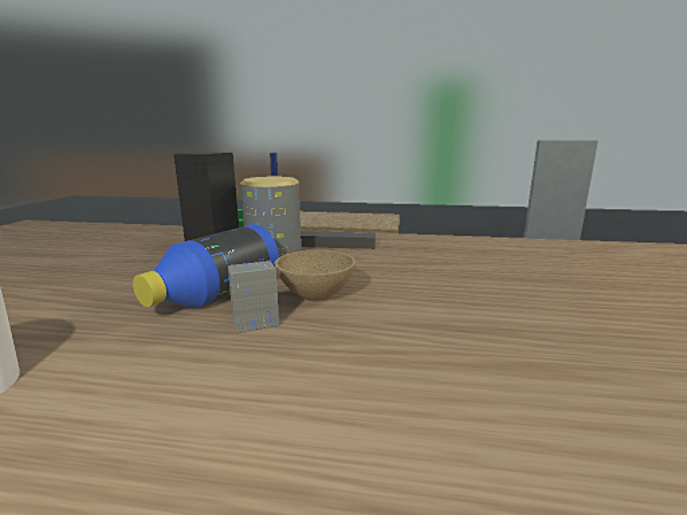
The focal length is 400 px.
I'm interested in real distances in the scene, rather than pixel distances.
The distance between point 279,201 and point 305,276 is 0.145 m.
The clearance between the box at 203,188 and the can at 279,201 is 0.008 m.
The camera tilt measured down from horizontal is 18 degrees.
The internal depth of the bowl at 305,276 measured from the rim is 0.031 m.
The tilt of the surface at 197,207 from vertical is 0 degrees.
